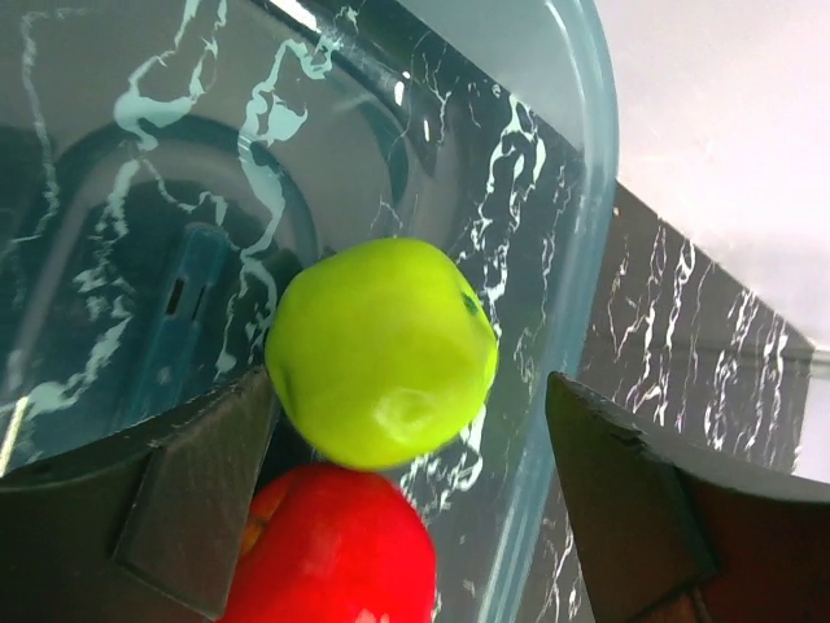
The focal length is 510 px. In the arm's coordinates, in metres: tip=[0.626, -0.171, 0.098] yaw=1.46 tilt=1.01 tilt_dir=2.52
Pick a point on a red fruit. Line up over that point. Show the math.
Red fruit: pixel (344, 552)
Spot straight below the gripper: (410, 381)
Offset right in the image ~ -0.014 m
Offset up in the image ~ -0.053 m
Image right, in the arm's axes = (cos(yaw), sin(yaw)) = (cos(1.46), sin(1.46)) = (0.111, 0.994)
Image up, in the arm's axes = (-sin(yaw), cos(yaw)) = (-0.994, 0.111)
Move = offset right * image right + offset up * image up = -0.014 * (0.111, 0.994) + (-0.053) * (-0.994, 0.111) = (0.051, -0.020) m
Target = tip + move = (0.626, -0.171) + (0.051, -0.020) = (0.677, -0.191) m
Length of the move = sqrt(0.051**2 + (-0.020)**2) = 0.055 m
Already lined up (within 0.02 m)? 0.055 >= 0.02, so no
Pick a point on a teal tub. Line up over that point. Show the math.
Teal tub: pixel (594, 234)
Spot straight below the gripper: (410, 381)
Offset right in the image ~ 0.207 m
Offset up in the image ~ 0.068 m
Image right, in the arm's axes = (cos(yaw), sin(yaw)) = (cos(1.46), sin(1.46)) = (0.111, 0.994)
Image up, in the arm's axes = (-sin(yaw), cos(yaw)) = (-0.994, 0.111)
Move = offset right * image right + offset up * image up = 0.207 * (0.111, 0.994) + 0.068 * (-0.994, 0.111) = (-0.045, 0.213) m
Target = tip + move = (0.626, -0.171) + (-0.045, 0.213) = (0.581, 0.042) m
Length of the move = sqrt((-0.045)**2 + 0.213**2) = 0.218 m
Already lined up (within 0.02 m)? 0.218 >= 0.02, so no
